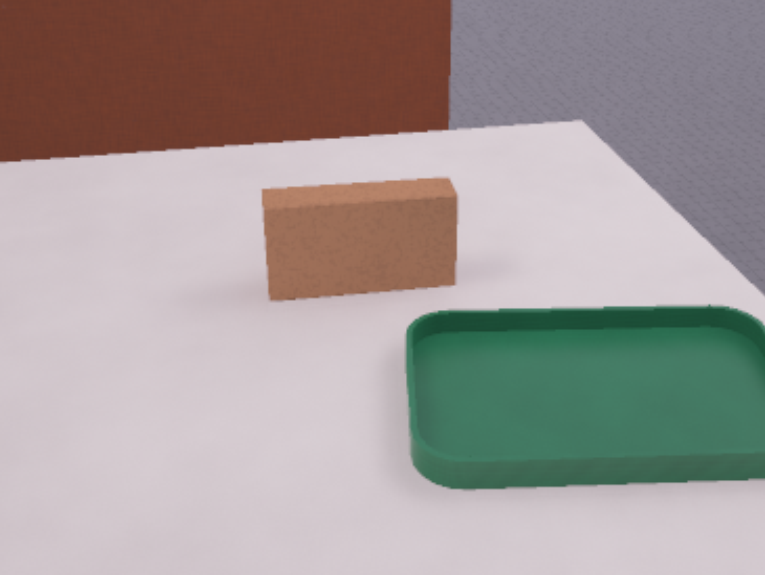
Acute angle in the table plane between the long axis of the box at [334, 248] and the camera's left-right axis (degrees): 8°
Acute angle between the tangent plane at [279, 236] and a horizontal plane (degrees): 90°
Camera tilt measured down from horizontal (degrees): 31°
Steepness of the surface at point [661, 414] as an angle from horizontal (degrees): 0°
